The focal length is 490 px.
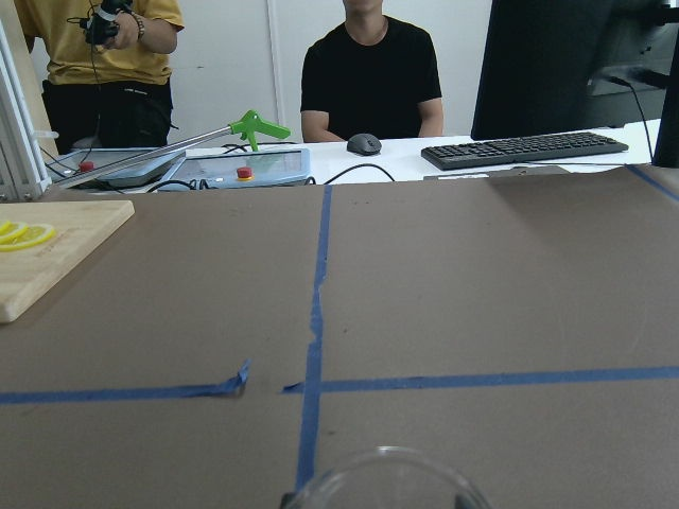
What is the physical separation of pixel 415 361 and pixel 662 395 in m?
0.143

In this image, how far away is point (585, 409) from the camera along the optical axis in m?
0.274

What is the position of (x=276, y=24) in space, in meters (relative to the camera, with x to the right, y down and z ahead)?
(-0.303, -1.075, 2.311)

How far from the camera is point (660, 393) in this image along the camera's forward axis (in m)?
0.283

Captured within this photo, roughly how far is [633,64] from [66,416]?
824mm

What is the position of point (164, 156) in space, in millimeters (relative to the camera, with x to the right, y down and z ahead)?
(-387, -212, 1079)

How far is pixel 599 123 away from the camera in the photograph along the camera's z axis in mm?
750

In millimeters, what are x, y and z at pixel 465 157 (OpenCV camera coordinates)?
(270, -207, 1064)

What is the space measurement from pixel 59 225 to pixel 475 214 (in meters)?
0.448

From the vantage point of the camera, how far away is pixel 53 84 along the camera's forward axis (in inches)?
63.03

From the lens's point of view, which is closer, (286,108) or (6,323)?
(6,323)

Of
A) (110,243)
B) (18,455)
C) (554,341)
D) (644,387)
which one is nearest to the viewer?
(18,455)

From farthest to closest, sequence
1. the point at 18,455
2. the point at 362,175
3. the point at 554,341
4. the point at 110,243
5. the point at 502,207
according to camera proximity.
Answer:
the point at 362,175, the point at 502,207, the point at 110,243, the point at 554,341, the point at 18,455

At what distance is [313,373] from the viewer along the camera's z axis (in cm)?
31.2

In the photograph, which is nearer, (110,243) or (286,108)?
(110,243)

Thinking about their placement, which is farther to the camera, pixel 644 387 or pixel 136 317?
pixel 136 317

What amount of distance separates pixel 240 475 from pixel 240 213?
0.376m

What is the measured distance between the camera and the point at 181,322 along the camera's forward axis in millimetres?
372

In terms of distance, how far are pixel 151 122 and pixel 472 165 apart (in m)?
1.037

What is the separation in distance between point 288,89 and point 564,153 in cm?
166.6

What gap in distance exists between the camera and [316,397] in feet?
0.961

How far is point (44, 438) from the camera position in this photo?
0.271 metres

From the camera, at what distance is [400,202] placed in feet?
1.933
